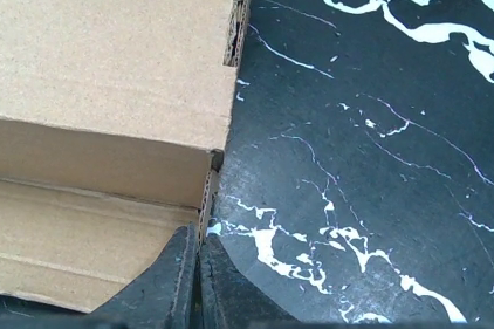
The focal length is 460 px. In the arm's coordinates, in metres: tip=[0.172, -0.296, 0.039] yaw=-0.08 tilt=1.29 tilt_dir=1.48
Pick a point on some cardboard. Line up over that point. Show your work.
Cardboard: pixel (5, 54)
Where the gripper would land: (195, 261)
Gap right in the picture ≈ -0.064 m
Gap up in the picture ≈ 0.054 m
Picture right, in the arm's axes = (cos(yaw), sin(yaw)) = (cos(-0.08), sin(-0.08)) = (0.997, -0.080)
Picture up, in the arm's axes = (-sin(yaw), cos(yaw)) = (0.080, 0.997)
Move = gap right × picture right + gap up × picture up = -0.064 × (0.997, -0.080) + 0.054 × (0.080, 0.997) = (-0.059, 0.059) m
New position = tip + move = (0.172, -0.296) + (-0.059, 0.059) = (0.113, -0.237) m
Distance to move = √((-0.059)² + 0.059²) = 0.083 m
Already lined up (within 0.02 m)? 0.083 ≥ 0.02, so no
